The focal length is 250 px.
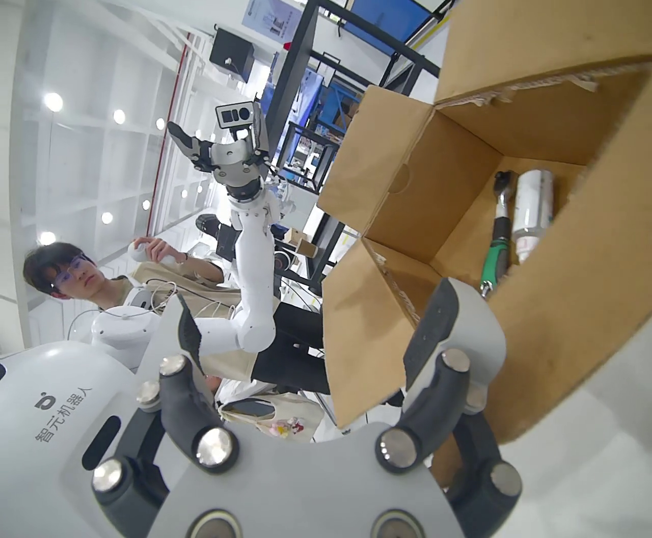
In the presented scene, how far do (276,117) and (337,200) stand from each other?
45.4 centimetres

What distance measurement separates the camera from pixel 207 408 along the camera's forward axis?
0.225 ft

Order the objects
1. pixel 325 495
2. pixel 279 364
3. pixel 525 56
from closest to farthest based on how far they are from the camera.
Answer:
pixel 325 495
pixel 525 56
pixel 279 364

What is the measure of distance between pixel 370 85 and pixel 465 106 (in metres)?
0.17

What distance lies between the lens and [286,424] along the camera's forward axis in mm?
1257

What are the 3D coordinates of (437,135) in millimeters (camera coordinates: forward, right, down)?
(386, 193, -207)

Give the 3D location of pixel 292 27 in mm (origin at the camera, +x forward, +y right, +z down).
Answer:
(2318, -260, -2364)

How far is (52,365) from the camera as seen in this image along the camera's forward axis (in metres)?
0.31

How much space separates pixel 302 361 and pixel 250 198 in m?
0.76

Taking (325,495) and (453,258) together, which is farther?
(453,258)

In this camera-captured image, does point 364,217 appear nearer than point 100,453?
No

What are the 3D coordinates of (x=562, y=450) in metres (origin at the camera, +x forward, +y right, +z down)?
(0.208, 0.233, 0.176)

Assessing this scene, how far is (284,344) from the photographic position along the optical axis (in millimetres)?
1014

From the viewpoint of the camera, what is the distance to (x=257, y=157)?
1.264 ft

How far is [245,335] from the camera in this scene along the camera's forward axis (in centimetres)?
56.7

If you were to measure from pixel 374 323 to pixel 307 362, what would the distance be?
2.678 ft

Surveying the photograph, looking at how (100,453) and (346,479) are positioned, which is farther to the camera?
(100,453)

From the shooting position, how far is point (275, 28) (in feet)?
7.64

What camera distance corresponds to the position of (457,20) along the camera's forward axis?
285mm

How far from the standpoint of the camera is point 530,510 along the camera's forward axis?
0.21 meters

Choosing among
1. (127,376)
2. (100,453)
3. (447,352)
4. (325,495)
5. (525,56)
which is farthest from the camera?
(127,376)

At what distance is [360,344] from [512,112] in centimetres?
31.0

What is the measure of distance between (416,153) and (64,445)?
0.61 metres
